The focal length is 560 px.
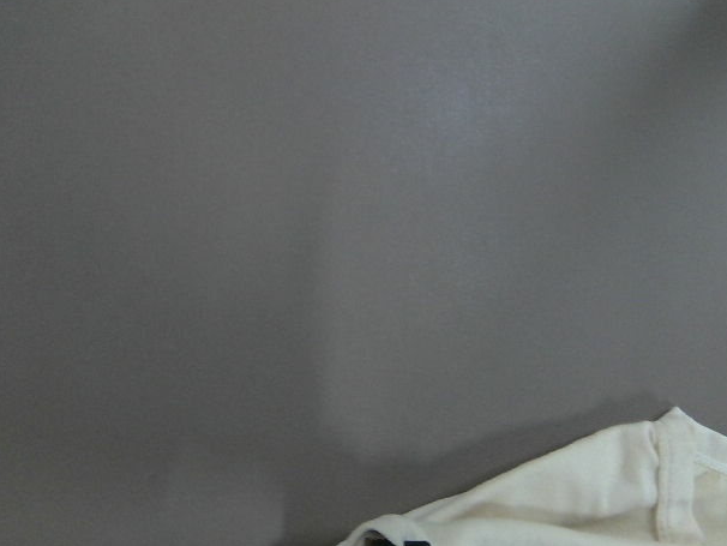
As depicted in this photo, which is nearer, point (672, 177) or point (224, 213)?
point (224, 213)

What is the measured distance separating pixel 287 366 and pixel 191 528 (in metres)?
0.055

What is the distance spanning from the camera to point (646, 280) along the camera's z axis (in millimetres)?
243

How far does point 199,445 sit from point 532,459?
4.72 inches

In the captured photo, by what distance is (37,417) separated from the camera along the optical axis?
6.21 inches

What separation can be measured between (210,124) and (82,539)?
13.4 cm

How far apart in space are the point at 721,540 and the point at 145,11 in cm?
29.9

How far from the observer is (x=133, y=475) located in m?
0.163

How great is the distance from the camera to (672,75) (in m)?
0.275

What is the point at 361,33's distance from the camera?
0.219 m

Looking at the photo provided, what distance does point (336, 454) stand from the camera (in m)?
0.184

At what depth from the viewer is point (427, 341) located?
20.3 cm

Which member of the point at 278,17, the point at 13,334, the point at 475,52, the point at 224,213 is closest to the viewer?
the point at 13,334

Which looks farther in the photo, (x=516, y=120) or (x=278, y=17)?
(x=516, y=120)

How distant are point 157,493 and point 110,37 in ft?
0.483

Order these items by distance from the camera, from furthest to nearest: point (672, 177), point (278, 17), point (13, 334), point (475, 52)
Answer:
point (672, 177) → point (475, 52) → point (278, 17) → point (13, 334)

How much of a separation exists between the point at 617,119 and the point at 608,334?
100mm

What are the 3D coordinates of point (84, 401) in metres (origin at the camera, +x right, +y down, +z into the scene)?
(-0.081, 0.038, 0.162)

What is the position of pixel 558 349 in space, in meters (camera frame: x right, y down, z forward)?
(0.077, 0.030, 0.221)

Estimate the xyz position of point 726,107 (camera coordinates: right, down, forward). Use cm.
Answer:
(18.5, -8.5, 28.4)

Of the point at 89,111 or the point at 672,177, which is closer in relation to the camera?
the point at 89,111

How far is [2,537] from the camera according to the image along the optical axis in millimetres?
149

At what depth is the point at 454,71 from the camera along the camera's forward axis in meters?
0.231
